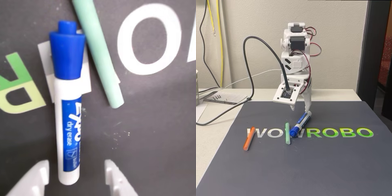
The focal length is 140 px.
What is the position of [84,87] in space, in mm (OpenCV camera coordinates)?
(-9, -7, 98)

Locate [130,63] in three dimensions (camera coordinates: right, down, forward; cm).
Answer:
(2.1, -2.2, 9.2)

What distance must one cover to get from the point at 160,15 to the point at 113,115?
71 millimetres

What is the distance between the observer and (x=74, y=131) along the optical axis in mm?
94

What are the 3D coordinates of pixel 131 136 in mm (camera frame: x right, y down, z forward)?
(29, 33, 121)

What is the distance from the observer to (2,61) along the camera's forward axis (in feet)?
0.285

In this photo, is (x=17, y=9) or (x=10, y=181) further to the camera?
(x=10, y=181)

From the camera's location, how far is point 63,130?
0.302ft

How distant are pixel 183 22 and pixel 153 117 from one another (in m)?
0.067

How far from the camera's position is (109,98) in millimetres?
93

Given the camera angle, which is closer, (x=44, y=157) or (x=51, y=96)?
(x=51, y=96)

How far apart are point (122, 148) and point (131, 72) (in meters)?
0.070

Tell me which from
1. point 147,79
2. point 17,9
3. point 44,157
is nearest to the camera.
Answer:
point 17,9

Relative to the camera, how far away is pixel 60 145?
0.100 metres

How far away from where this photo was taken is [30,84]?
0.095 m

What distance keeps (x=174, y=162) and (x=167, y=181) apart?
0.106 feet

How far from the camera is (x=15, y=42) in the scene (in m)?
0.083

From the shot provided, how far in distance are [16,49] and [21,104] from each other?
38mm

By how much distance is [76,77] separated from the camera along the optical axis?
79 mm

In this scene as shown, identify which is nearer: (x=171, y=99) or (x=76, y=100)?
(x=76, y=100)

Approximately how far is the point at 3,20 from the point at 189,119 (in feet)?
0.474

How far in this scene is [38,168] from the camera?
0.286ft

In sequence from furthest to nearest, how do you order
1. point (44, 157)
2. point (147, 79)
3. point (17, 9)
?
1. point (44, 157)
2. point (147, 79)
3. point (17, 9)
